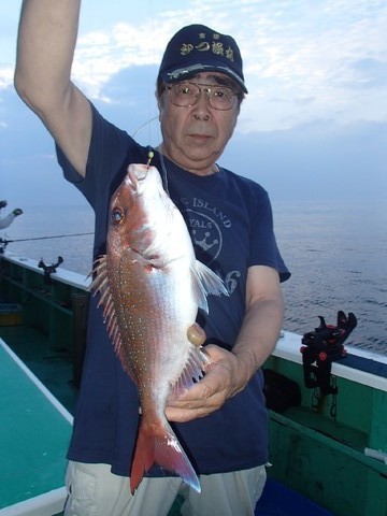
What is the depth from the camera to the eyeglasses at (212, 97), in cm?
83.6
